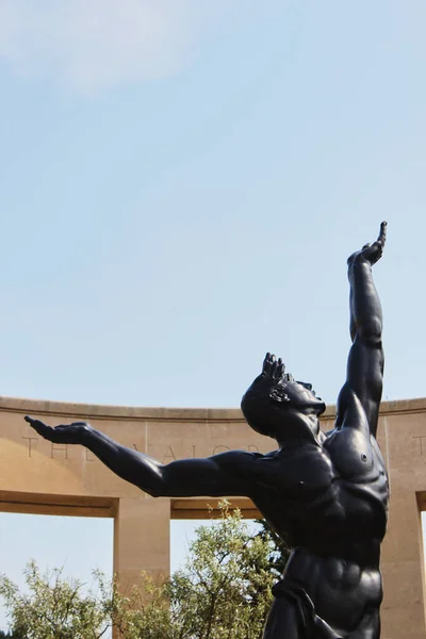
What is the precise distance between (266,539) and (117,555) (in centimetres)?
293

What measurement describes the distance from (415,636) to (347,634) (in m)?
16.9

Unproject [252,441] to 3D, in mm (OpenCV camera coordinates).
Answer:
(799, 2441, 23016)

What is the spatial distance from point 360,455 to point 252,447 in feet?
56.6

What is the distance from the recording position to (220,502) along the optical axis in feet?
68.8

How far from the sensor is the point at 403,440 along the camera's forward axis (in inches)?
892

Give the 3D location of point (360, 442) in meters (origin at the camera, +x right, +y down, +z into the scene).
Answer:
(0.74, 0.62, 5.78)

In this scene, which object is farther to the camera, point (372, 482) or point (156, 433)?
point (156, 433)

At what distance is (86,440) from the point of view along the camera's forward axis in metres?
5.59

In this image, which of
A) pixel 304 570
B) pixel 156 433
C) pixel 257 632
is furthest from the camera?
pixel 156 433

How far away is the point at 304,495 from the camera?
5520 millimetres

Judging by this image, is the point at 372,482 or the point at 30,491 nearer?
the point at 372,482

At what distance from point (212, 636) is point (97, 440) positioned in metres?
13.9

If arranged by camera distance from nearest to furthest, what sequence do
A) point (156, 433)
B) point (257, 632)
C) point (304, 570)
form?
point (304, 570)
point (257, 632)
point (156, 433)

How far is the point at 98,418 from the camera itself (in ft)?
74.4

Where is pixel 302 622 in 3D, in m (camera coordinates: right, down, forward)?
(0.41, 1.38, 5.25)

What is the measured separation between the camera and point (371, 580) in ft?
18.0

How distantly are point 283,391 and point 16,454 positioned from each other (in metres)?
16.6

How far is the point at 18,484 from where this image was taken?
2156 cm

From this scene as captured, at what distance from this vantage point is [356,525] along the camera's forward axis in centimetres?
551

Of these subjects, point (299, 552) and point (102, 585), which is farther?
point (102, 585)

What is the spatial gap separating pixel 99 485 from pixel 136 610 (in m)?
2.96

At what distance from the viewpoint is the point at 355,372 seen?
238 inches
